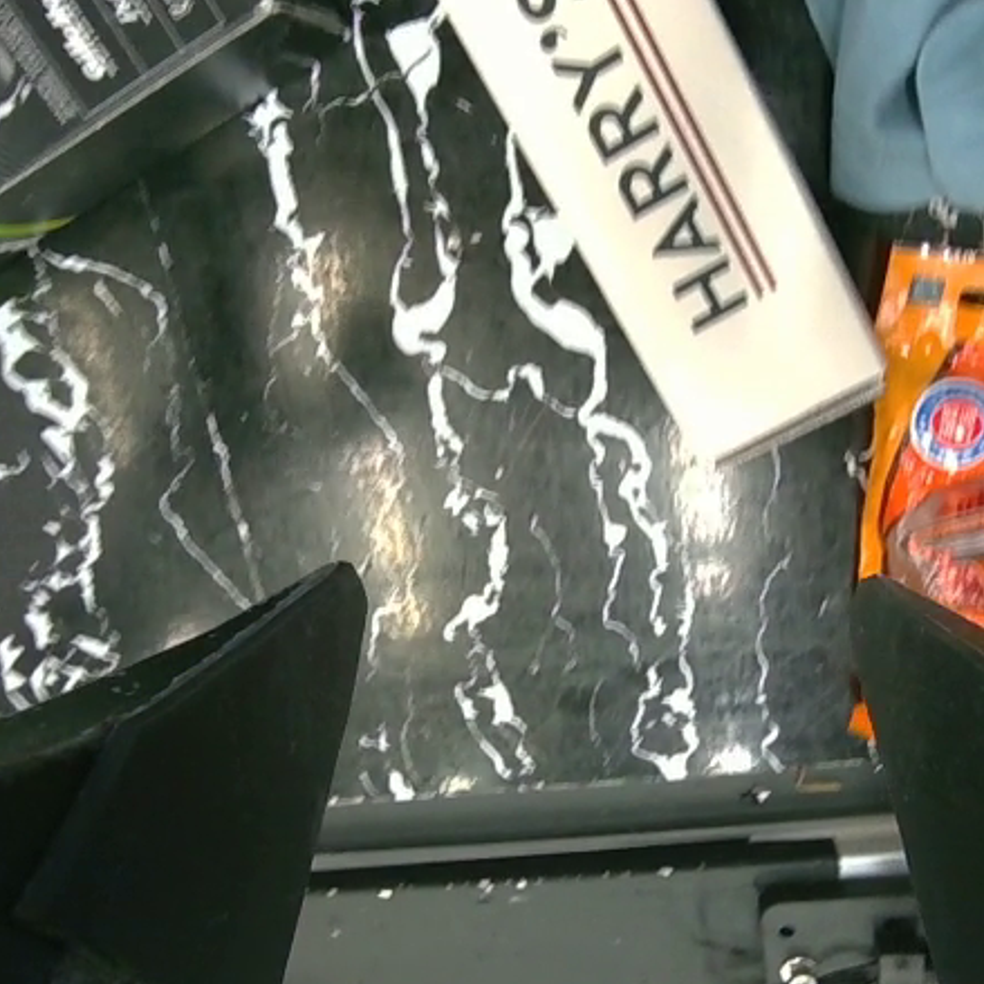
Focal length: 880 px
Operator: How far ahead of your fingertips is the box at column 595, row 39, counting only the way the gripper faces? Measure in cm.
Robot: 13.6 centimeters
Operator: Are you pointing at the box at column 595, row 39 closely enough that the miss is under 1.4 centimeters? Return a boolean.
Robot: false
